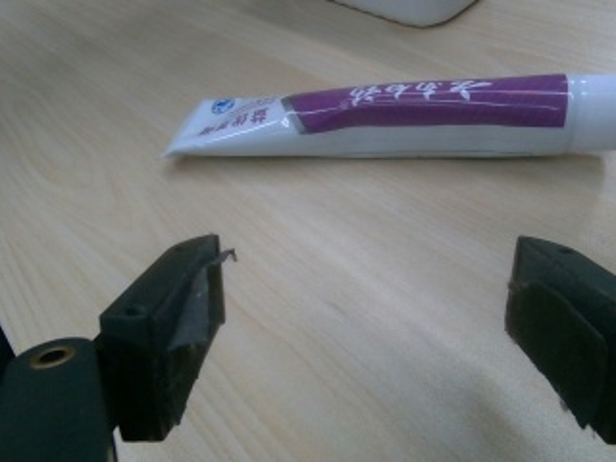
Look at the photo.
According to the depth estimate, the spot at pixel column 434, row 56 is 22.6 cm from the camera.
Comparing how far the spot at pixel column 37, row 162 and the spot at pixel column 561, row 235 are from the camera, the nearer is the spot at pixel column 561, row 235.
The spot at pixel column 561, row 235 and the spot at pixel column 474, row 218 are 3.1 cm apart.
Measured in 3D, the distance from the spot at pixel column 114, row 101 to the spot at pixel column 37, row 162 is 5.8 cm.
